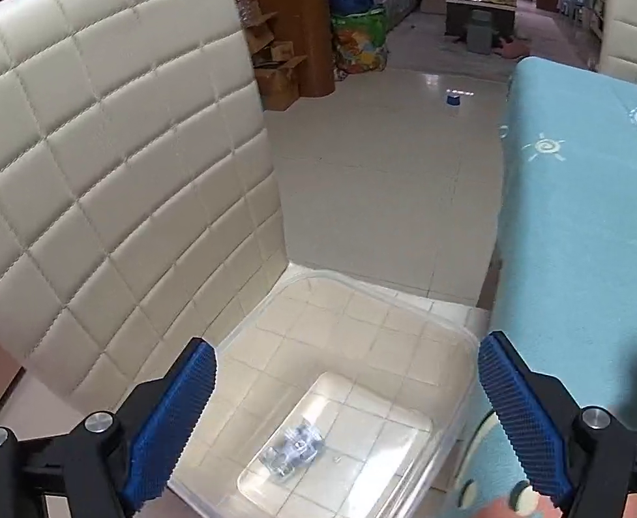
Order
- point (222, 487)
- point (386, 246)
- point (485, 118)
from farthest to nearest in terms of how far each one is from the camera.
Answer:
point (485, 118) > point (386, 246) > point (222, 487)

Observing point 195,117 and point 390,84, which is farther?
point 390,84

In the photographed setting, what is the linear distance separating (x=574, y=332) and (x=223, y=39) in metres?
0.415

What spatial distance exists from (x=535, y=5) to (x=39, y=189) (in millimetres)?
5917

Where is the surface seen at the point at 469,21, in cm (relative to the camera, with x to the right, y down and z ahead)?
(115.4, -183.8, 255.1)

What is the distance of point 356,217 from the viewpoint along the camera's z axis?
1416 millimetres

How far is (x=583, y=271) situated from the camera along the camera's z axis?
205 mm

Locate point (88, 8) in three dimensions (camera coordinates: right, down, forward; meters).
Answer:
(-0.203, -0.208, 0.252)

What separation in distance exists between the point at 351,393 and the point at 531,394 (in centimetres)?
42.7

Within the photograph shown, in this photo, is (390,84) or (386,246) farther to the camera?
(390,84)

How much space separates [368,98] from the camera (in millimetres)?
2095

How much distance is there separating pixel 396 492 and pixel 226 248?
355mm

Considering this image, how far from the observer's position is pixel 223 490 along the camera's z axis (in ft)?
1.331

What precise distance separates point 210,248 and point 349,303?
0.580 ft

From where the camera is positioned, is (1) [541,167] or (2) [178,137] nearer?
(1) [541,167]

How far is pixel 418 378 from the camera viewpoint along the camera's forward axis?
467 mm

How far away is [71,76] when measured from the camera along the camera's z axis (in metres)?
0.259

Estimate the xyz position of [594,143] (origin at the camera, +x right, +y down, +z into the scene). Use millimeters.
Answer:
(260, -105, 301)

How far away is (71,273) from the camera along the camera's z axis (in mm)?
299

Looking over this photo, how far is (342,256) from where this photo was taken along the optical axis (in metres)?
1.294

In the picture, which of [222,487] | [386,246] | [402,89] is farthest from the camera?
[402,89]

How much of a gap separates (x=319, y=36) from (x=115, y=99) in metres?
1.975

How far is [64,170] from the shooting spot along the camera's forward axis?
27.7cm
